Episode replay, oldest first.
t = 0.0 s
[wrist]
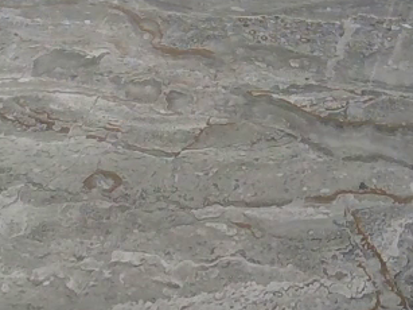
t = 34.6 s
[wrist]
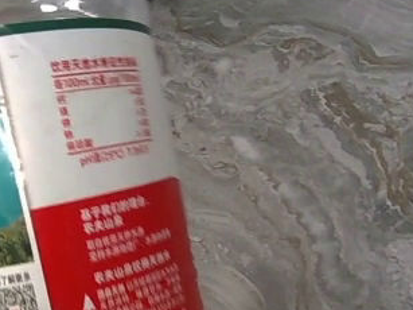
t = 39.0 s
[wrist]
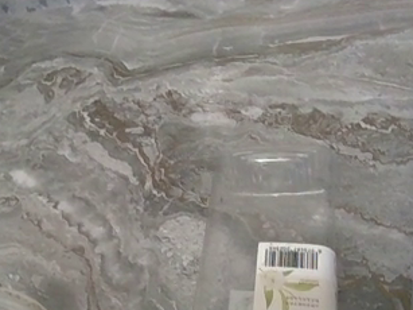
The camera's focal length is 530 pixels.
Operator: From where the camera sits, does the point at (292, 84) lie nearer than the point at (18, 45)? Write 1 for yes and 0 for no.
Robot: 1
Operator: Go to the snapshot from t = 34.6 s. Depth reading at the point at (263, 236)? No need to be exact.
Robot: 35 cm
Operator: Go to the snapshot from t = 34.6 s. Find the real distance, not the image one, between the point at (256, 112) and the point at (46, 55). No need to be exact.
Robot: 35 cm
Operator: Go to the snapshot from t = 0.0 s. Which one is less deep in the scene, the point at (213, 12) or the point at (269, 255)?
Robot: The point at (269, 255)
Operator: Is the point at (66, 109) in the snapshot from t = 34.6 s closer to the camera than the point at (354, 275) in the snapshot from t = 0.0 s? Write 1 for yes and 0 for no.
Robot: 1
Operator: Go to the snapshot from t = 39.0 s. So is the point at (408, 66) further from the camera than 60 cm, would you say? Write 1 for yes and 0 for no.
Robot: 0
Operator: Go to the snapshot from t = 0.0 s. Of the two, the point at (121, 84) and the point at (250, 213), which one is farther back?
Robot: The point at (121, 84)
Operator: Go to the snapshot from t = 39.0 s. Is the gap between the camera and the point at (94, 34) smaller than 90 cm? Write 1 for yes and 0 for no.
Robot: 1
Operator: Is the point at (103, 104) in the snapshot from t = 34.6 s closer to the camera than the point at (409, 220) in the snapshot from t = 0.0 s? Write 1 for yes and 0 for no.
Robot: 1
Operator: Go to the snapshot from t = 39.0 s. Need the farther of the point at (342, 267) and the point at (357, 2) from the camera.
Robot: The point at (357, 2)
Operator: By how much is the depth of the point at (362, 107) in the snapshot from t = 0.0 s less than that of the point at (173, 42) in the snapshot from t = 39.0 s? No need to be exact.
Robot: 25 cm
